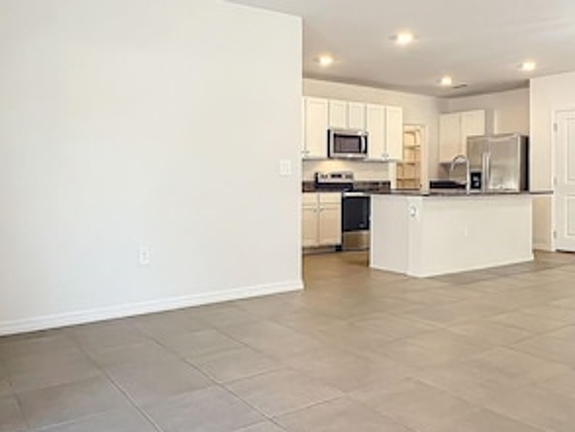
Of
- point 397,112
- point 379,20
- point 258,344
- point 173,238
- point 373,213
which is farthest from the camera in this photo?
point 397,112

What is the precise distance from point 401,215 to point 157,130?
3109 millimetres

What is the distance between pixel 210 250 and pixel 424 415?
2.44m

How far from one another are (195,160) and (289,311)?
1.44m

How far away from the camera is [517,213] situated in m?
6.95

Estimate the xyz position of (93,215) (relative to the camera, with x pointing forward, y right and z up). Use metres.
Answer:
(3.84, -1.43, 0.01)

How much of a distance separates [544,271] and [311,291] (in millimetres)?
2961

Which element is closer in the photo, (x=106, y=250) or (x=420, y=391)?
(x=420, y=391)

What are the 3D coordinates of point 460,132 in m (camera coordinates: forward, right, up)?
(9.59, 3.05, 1.51)

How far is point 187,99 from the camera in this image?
4.23 metres

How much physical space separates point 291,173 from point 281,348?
1.97 m

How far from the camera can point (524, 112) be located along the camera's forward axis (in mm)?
8967

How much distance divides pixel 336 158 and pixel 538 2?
3.77 meters

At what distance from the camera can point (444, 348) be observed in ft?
11.2

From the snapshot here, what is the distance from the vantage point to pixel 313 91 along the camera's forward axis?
7.93 metres

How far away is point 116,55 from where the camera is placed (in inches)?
153

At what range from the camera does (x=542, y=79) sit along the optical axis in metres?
7.88

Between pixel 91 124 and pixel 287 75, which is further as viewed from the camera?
pixel 287 75

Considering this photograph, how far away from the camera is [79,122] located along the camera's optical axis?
374 centimetres

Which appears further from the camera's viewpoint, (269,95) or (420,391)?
(269,95)

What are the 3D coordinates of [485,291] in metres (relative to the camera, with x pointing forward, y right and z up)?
(5.13, 1.84, -0.69)

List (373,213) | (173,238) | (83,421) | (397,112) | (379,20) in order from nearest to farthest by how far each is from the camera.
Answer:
(83,421) → (173,238) → (379,20) → (373,213) → (397,112)

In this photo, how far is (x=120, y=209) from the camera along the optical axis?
13.0ft
